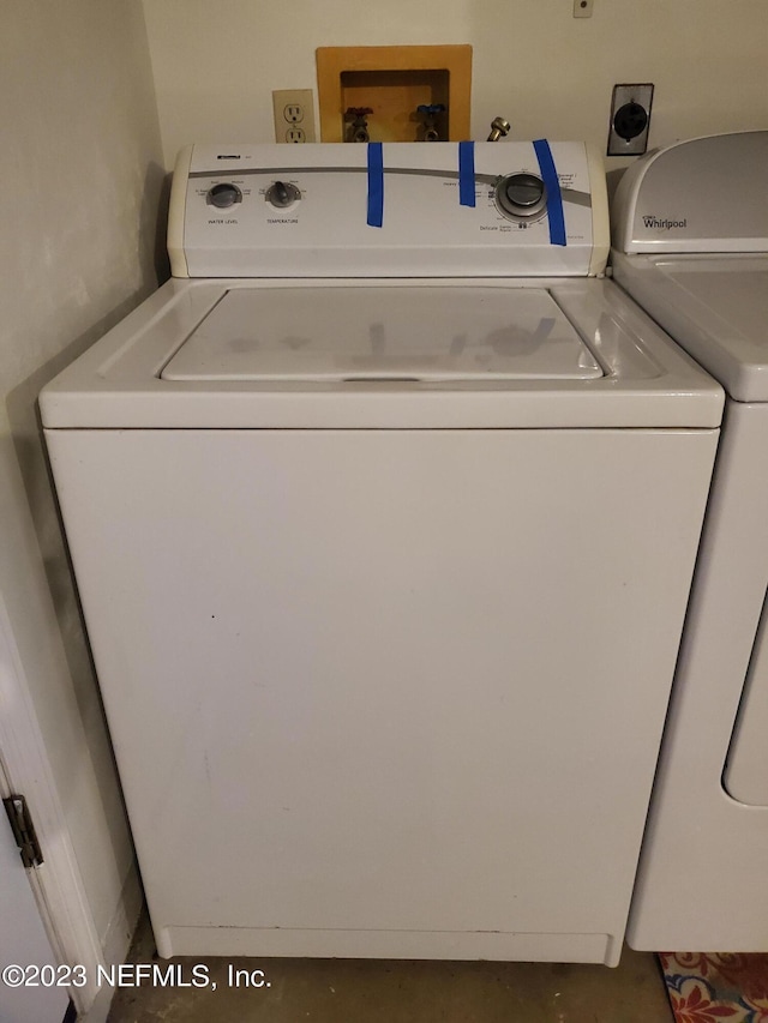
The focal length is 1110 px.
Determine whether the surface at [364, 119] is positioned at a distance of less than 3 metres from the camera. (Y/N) Y
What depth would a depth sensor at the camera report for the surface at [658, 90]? 1.75 metres
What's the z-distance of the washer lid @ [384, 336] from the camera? 1.38 metres
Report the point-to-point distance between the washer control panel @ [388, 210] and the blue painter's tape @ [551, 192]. 0.24 metres
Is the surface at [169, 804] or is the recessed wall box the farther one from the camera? the recessed wall box
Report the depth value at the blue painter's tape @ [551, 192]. 1.62 metres
